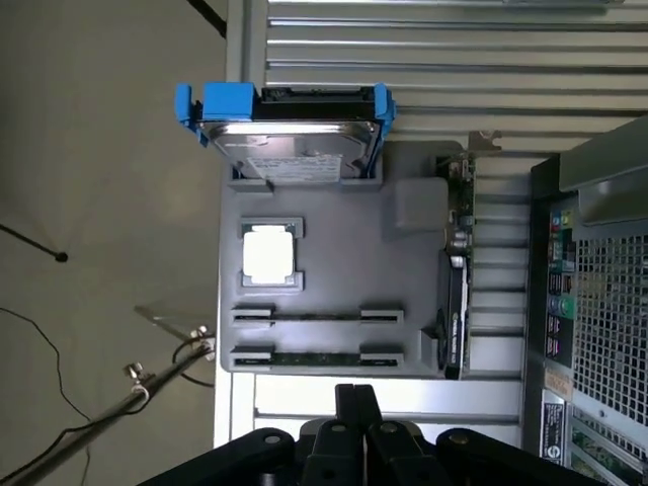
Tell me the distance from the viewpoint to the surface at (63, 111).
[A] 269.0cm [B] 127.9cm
[B] 127.9cm

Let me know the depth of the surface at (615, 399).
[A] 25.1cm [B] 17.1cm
[A] 25.1cm

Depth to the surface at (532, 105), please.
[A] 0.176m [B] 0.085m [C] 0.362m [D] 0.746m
[C] 0.362m

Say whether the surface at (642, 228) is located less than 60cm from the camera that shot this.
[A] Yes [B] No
[A] Yes

